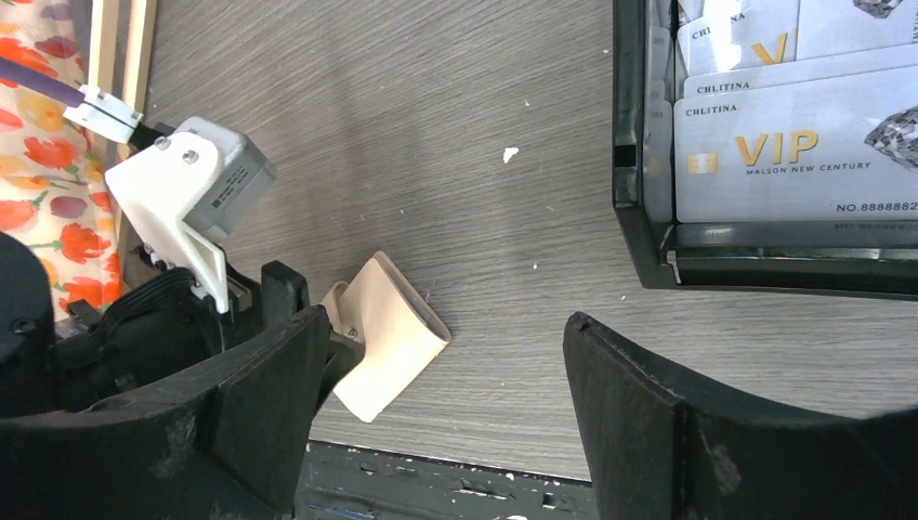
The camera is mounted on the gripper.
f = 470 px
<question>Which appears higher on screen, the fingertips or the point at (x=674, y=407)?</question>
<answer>The fingertips.</answer>
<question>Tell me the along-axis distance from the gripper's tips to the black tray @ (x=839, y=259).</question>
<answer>About 1.7 centimetres.</answer>
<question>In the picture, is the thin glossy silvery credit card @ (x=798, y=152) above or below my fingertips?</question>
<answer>Above.</answer>
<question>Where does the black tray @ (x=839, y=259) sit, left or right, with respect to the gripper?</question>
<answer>Right.</answer>
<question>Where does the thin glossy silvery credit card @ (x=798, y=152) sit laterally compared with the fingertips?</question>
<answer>Right 13.6 centimetres.</answer>
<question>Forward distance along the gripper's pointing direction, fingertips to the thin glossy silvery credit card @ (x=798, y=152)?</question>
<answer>About 6.6 centimetres.</answer>
